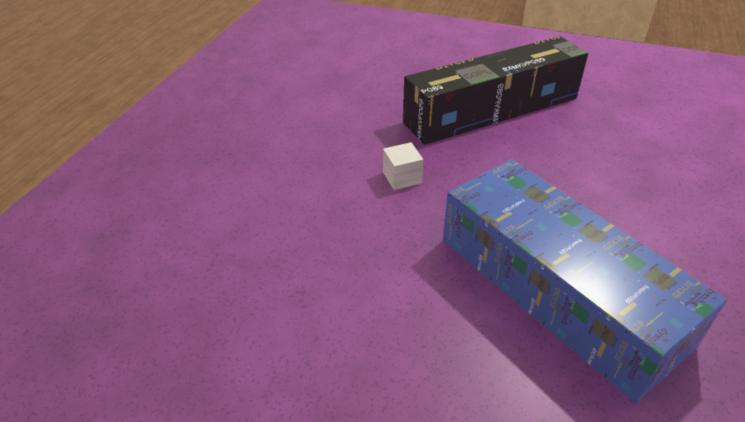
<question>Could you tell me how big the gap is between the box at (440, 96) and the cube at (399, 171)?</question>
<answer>1.7 inches</answer>
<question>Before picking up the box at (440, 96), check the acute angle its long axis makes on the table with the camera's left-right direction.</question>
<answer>26 degrees</answer>
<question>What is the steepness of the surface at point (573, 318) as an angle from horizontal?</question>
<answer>90 degrees</answer>
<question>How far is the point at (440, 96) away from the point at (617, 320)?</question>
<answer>12.9 inches</answer>
